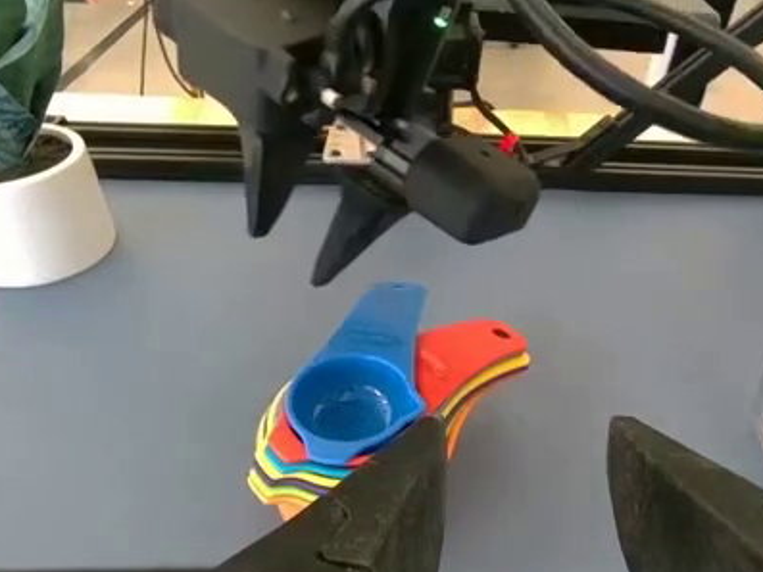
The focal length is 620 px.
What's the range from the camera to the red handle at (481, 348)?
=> 30.4 centimeters
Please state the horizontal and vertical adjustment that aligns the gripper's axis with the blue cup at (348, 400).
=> Left 6.7 centimeters; down 6.9 centimeters
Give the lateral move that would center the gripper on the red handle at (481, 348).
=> Left 0.7 centimeters
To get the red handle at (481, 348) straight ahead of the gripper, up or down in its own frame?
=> Down
